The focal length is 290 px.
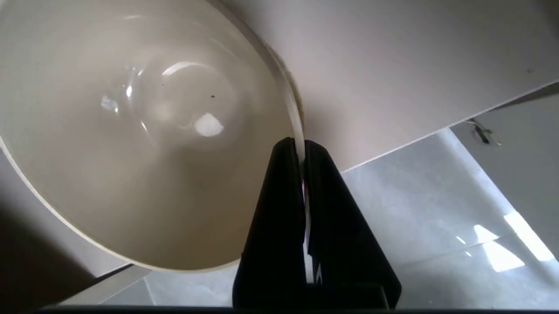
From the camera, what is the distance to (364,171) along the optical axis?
23.55 inches

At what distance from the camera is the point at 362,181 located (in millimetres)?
596

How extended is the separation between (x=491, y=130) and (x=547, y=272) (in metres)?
0.395

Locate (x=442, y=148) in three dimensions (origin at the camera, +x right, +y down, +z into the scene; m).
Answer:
(0.316, -0.016, 0.546)

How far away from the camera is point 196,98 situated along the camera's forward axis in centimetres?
18.9

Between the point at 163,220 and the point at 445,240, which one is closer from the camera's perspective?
the point at 163,220

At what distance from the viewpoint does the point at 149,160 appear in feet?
0.645

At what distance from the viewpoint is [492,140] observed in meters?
0.336

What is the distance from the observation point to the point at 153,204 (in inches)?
7.45

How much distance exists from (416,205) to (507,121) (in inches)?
12.73

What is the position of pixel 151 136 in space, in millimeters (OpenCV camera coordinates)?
(-88, -14, 197)

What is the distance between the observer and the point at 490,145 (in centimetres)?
34.8

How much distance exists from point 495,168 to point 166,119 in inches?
16.26

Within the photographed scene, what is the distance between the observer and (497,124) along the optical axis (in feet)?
0.978

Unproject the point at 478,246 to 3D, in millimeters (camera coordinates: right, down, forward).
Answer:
(384, 172, 543)

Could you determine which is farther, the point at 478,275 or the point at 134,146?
the point at 478,275

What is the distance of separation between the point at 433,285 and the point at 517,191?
299 millimetres

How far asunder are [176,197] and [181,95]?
2.71 inches

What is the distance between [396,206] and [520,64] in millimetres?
448

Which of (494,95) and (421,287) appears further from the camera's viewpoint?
(421,287)

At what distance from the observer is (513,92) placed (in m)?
0.170
